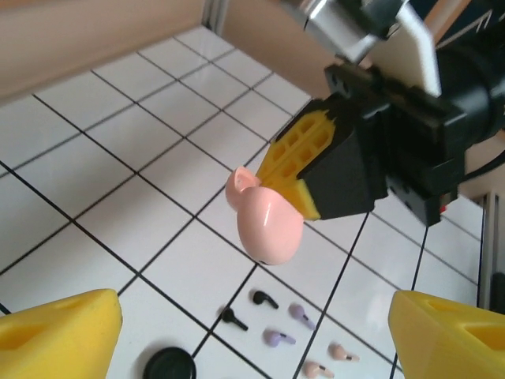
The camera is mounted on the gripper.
To get my fingers lined up with the pink charging case @ x=269, y=223, which way and how far do I move sideways, in centimeters?
0.7 cm to the right
Approach-axis distance from fingertips to the pink charging case @ x=269, y=223, please. Use centimeters.
6.1 cm
